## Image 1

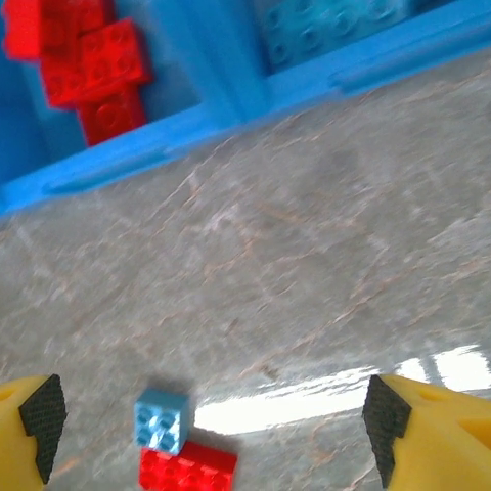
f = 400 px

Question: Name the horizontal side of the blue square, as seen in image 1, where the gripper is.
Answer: right

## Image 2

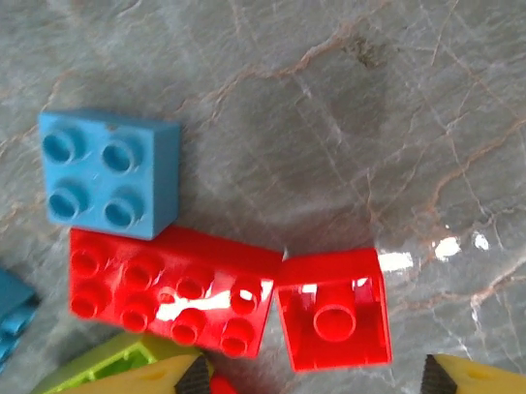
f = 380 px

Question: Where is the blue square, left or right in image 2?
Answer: left

